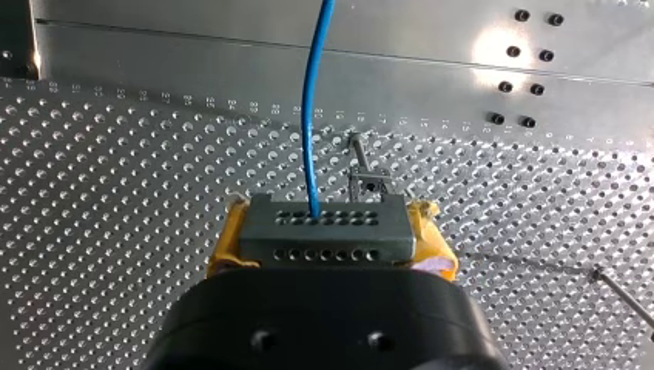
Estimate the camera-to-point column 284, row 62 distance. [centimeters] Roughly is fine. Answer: 44cm
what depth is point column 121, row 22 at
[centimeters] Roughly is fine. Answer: 42cm
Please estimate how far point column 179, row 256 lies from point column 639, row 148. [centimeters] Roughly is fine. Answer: 49cm
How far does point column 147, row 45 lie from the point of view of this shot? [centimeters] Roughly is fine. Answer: 43cm
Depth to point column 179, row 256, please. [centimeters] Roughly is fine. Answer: 51cm
